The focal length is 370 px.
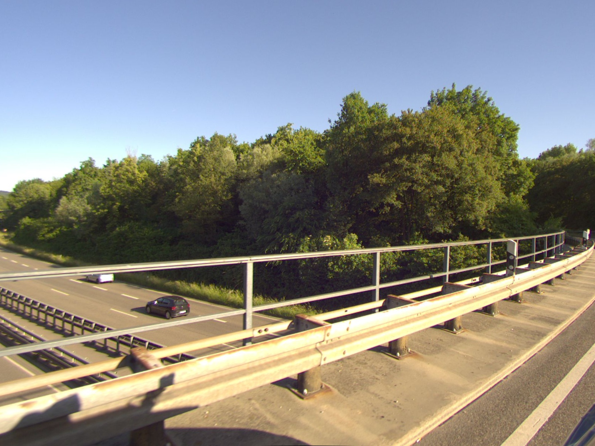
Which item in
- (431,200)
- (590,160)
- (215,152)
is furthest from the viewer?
(590,160)

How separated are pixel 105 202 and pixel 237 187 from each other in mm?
25879

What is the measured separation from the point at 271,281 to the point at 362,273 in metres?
9.70

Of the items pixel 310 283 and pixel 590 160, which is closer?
pixel 310 283

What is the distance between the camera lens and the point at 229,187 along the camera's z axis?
5158 centimetres

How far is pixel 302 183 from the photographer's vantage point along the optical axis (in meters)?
41.5

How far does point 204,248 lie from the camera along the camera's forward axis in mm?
42089

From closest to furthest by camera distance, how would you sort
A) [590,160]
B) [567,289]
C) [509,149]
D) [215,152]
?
[567,289] < [509,149] < [215,152] < [590,160]

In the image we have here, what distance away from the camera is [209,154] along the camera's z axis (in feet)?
148

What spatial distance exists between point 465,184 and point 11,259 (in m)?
66.1

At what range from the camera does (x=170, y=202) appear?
51949 mm

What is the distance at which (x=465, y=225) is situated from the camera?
105ft

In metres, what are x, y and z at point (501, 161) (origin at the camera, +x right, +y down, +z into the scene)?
(20.64, -5.96, 36.55)

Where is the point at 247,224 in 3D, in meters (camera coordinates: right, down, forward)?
(-5.25, 0.16, 39.53)

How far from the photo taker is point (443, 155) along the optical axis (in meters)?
27.7

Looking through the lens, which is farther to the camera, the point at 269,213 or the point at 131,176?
the point at 131,176

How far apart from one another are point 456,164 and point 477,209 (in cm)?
393

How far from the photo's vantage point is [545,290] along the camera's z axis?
753 centimetres

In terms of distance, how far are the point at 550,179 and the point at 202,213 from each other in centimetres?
7163

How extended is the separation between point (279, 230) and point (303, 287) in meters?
5.31

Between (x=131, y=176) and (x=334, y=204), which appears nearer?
(x=334, y=204)

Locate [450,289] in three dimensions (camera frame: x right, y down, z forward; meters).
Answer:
(10.73, 4.51, 25.57)

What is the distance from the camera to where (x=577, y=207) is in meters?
66.3
